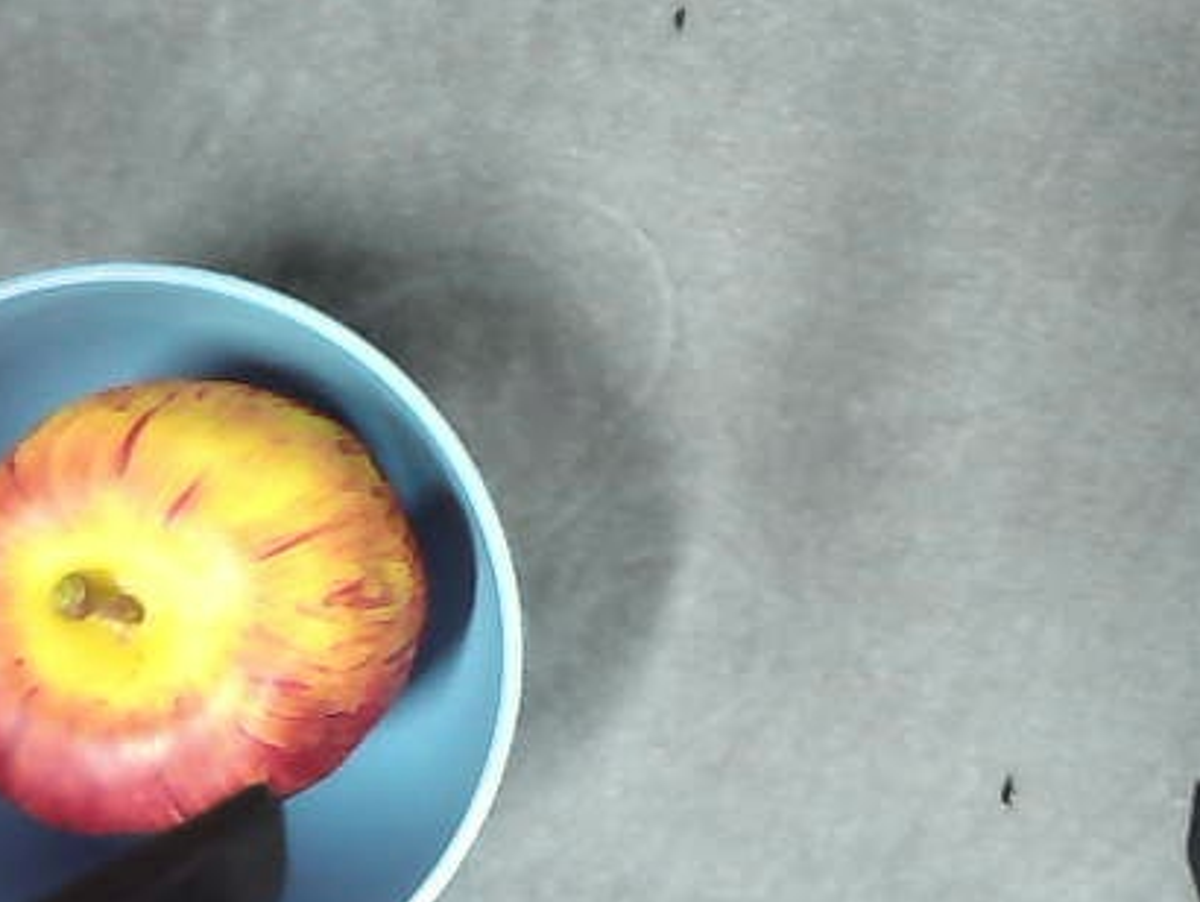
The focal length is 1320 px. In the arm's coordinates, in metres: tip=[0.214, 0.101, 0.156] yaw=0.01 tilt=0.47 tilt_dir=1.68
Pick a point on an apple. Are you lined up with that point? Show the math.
Apple: pixel (165, 604)
Going straight down, the gripper lands at: (771, 722)
Error right in the picture ≈ -0.089 m
Error up in the picture ≈ 0.021 m
Picture right, in the arm's axes = (cos(yaw), sin(yaw)) = (cos(0.01), sin(0.01)) = (1.000, 0.010)
Picture up, in the arm's axes = (-sin(yaw), cos(yaw)) = (-0.010, 1.000)
Move = error right × picture right + error up × picture up = -0.089 × (1.000, 0.010) + 0.021 × (-0.010, 1.000) = (-0.089, 0.020) m
Goal = tip + move = (0.214, 0.101) + (-0.089, 0.020) = (0.125, 0.121) m
Length of the move = √((-0.089)² + 0.020²) = 0.091 m
Lined up (within 0.02 m)? 0.091 ≥ 0.02, so no
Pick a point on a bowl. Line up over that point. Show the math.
Bowl: pixel (443, 800)
Going straight down, the gripper lands at: (771, 722)
Error right in the picture ≈ -0.052 m
Error up in the picture ≈ -0.009 m
Picture right, in the arm's axes = (cos(yaw), sin(yaw)) = (cos(0.01), sin(0.01)) = (1.000, 0.010)
Picture up, in the arm's axes = (-sin(yaw), cos(yaw)) = (-0.010, 1.000)
Move = error right × picture right + error up × picture up = -0.052 × (1.000, 0.010) + (-0.009) × (-0.010, 1.000) = (-0.052, -0.010) m
Goal = tip + move = (0.214, 0.101) + (-0.052, -0.010) = (0.162, 0.091) m
Length of the move = √((-0.052)² + (-0.010)²) = 0.053 m
Already lined up (within 0.02 m)? 0.053 ≥ 0.02, so no
